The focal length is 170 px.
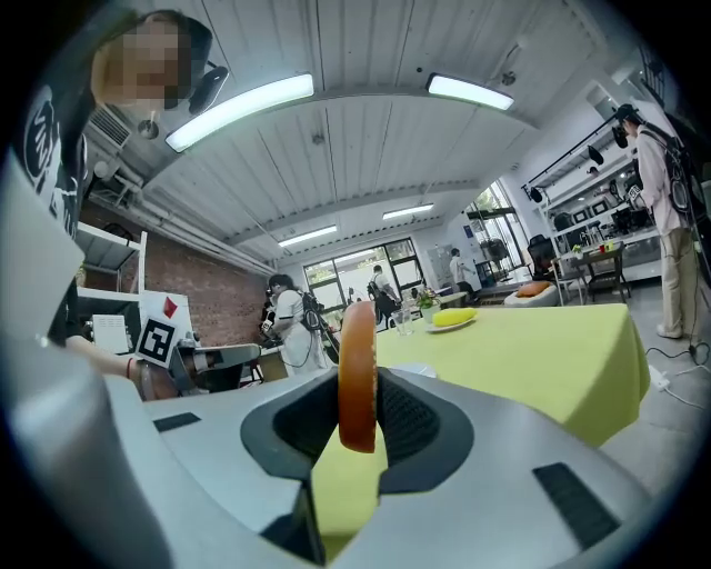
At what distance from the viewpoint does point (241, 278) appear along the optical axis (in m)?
3.322

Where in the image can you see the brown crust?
(359, 346)

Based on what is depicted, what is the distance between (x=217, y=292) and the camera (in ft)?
8.048

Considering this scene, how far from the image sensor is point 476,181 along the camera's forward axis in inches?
120.15

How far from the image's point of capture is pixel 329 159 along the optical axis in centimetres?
191.4

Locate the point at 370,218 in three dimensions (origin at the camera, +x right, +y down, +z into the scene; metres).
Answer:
(0.287, -1.664, 3.911)

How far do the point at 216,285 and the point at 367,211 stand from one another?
3.389 metres

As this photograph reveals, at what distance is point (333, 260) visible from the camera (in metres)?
4.602

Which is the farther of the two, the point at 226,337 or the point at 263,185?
the point at 226,337

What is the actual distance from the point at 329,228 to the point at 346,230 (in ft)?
3.792

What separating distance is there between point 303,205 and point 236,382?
3.063 meters

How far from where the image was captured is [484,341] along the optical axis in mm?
328

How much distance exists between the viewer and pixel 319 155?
5.879 feet

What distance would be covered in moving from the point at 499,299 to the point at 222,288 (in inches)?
228.30

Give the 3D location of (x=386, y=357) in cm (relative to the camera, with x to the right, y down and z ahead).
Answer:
(8.3, 21.7, 48.4)

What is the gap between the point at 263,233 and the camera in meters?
2.826

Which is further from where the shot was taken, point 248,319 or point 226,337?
point 248,319

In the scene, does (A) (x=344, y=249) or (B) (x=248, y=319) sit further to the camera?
(A) (x=344, y=249)
